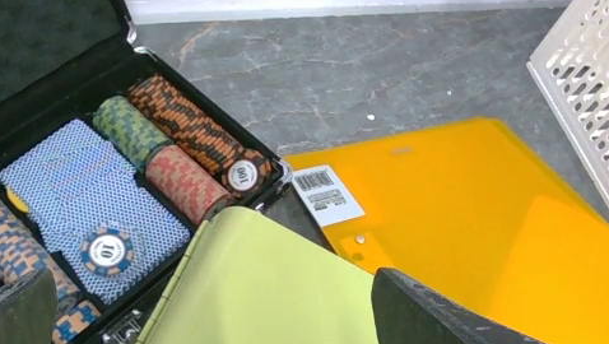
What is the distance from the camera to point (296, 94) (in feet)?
1.911

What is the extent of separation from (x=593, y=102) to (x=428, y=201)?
21.0cm

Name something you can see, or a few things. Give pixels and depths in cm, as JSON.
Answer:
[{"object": "orange folder", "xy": [500, 251], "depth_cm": 47.7}, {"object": "barcode sticker", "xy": [328, 194], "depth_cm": 48.7}]

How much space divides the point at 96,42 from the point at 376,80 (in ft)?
0.959

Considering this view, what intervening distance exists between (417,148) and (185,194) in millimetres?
238

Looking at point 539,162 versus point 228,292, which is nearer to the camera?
point 228,292

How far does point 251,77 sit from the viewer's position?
0.585 metres

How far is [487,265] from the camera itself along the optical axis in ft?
1.518

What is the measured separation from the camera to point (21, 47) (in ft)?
1.516

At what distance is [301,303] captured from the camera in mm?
251

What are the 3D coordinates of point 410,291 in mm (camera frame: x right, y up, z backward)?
(23, -27, -126)

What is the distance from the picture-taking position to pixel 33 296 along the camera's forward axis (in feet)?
0.394

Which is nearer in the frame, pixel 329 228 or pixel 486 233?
pixel 329 228

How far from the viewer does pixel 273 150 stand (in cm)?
53.8

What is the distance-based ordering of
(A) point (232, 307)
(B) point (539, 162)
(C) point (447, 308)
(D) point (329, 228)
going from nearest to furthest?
1. (C) point (447, 308)
2. (A) point (232, 307)
3. (D) point (329, 228)
4. (B) point (539, 162)

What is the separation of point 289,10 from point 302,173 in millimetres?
238

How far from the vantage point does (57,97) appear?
483 mm

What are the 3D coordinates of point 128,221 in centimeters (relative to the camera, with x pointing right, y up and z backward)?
(-14.6, -4.0, -43.9)
